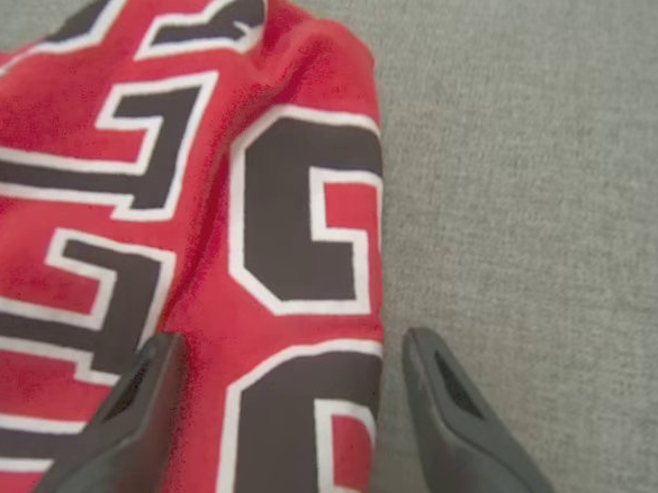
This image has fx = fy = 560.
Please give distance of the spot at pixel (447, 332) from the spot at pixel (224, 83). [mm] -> 67 mm.
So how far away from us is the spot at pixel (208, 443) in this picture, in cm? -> 8.6 cm.
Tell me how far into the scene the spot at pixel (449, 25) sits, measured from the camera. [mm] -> 177 mm.
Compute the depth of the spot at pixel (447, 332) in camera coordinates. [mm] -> 113 mm.
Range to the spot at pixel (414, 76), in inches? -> 6.4 in.
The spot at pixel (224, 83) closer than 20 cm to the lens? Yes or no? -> Yes.
